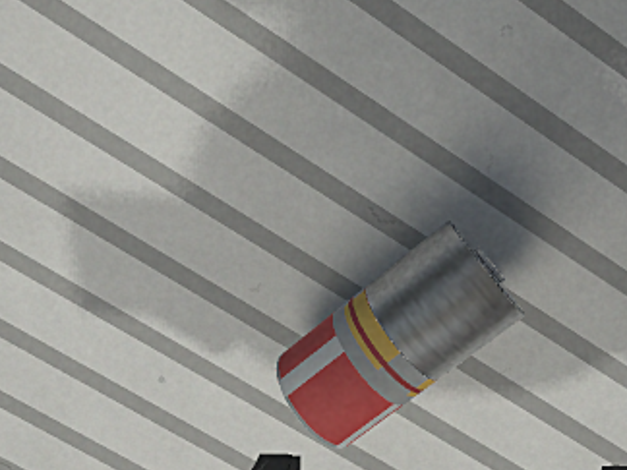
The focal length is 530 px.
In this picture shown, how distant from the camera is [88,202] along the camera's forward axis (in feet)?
0.440

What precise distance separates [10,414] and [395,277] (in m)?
0.114

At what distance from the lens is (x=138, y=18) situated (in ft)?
0.405

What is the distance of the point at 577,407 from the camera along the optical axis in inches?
4.91

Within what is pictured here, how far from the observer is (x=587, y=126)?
0.112m

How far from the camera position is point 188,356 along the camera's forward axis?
0.454 feet

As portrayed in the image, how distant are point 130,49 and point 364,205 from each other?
0.062 metres

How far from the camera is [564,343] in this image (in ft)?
0.400

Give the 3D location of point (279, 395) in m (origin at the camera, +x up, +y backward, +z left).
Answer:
(-0.042, -0.137, 0.008)

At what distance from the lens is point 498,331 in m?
0.102

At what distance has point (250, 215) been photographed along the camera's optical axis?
12.8cm

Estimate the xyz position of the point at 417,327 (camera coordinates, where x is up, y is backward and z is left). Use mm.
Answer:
(-18, -101, -20)
